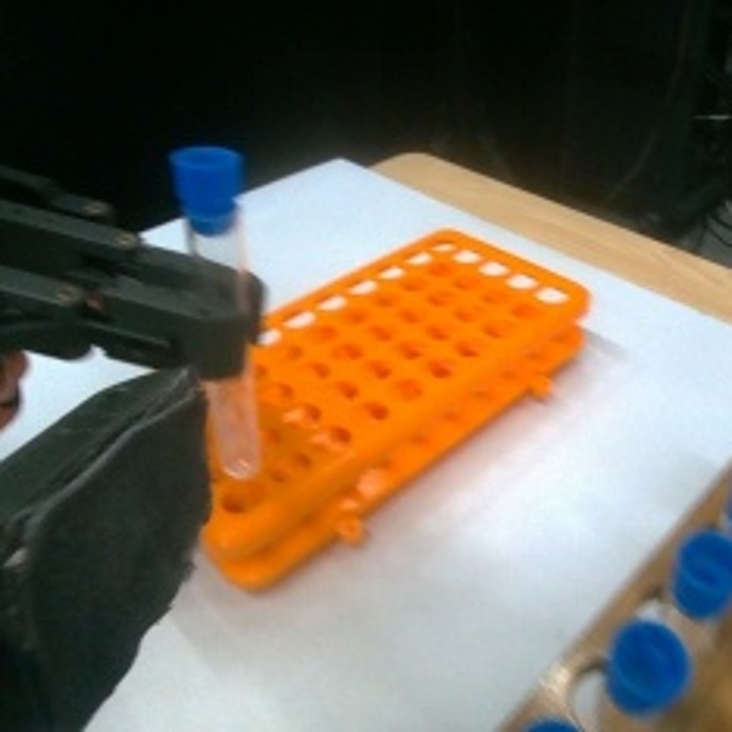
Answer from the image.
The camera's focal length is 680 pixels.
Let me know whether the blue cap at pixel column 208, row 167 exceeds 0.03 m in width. no
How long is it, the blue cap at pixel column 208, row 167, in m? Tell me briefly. It's 0.022 m long.
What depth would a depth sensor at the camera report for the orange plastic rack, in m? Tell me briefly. About 0.358 m.
